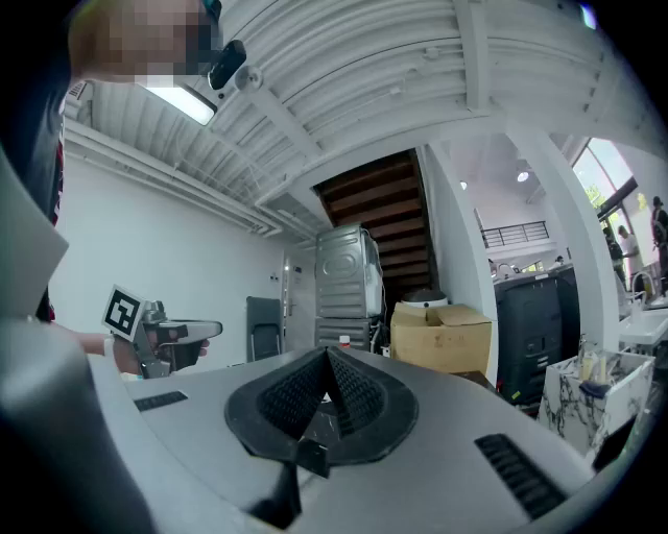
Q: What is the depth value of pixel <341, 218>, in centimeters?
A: Roughly 227.4 cm.
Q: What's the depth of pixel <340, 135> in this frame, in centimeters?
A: Roughly 137.7 cm.
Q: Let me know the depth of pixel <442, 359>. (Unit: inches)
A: Roughly 25.9 in.
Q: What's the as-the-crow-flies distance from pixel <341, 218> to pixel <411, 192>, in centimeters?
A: Roughly 102.6 cm.
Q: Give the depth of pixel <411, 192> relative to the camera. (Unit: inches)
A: Roughly 68.5 in.
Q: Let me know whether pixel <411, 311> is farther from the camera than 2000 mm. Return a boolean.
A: False
